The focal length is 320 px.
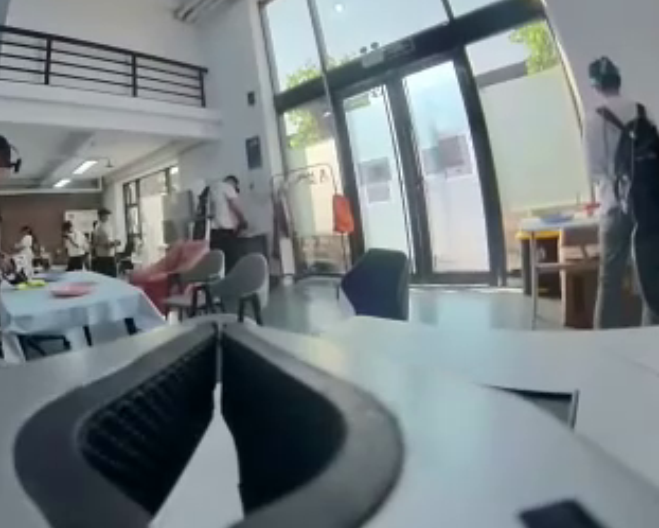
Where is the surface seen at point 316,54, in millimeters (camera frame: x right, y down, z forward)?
(-22, -2794, 3781)

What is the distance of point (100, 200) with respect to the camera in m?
4.91

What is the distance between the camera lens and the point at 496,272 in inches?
134.85

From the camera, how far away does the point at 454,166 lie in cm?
340.1

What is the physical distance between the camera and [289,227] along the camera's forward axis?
445.4 centimetres

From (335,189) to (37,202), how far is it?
5366 millimetres

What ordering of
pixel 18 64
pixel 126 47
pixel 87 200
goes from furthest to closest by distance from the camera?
pixel 87 200 > pixel 126 47 > pixel 18 64

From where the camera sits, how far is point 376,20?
129.69 inches

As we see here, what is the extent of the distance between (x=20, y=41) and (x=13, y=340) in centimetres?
406.4

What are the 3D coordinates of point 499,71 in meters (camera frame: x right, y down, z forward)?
(1.855, -1.780, 2.886)

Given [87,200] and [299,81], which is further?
[87,200]

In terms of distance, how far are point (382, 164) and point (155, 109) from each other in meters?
3.10

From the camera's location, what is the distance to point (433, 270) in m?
3.79

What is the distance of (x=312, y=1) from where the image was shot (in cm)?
356.3

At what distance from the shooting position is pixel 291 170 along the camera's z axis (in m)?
4.34

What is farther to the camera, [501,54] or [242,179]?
[242,179]

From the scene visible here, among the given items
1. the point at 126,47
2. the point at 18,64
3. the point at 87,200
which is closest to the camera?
the point at 18,64

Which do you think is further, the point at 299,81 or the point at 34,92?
the point at 299,81

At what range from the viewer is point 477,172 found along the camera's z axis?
10.819ft

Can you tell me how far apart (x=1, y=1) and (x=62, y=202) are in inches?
152.61

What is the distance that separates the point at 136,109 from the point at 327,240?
10.250 ft

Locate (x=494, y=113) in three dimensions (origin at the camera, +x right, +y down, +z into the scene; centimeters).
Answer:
(176.1, -138.4, 304.0)

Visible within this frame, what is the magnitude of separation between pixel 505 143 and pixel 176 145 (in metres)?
4.88
